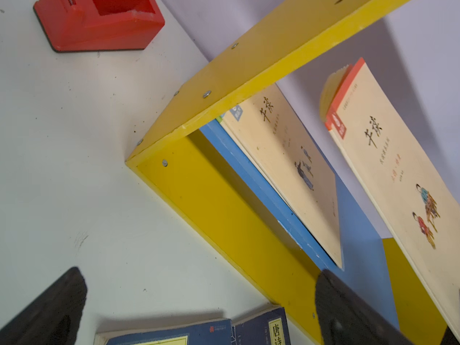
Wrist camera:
- right or left: the red tape dispenser position relative to gripper in the photo?
- Left.
- To be centred horizontally in the shot, must the cream book at (431, 228) move to the right or to the left?
- Left.
- Answer down or up: on screen, which way is the cream book at (431, 228) from the red tape dispenser?
- Down.
- The navy book at (206, 336) doesn't move. Which way, right or left, does the cream book at (431, 228) need to travel in the image to reach it?
- Left.
- Would the gripper fingertips overshoot the red tape dispenser given a forward move of 60 centimeters?
- Yes.
- Against the cream book at (431, 228), is the navy book at (206, 336) down or up in the picture?
- Down.
